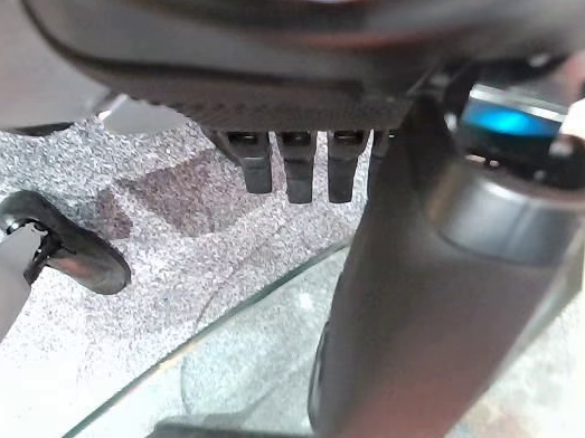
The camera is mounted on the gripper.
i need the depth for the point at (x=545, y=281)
Roughly 2.1 inches from the viewpoint.
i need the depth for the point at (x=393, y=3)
Roughly 2.0 inches from the viewpoint.
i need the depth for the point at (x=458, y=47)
Roughly 2.0 inches from the viewpoint.
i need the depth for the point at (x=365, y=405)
Roughly 3.4 inches from the viewpoint.
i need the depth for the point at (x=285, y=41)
Roughly 2.2 inches from the viewpoint.
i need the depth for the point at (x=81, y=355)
Roughly 24.7 inches from the viewpoint.
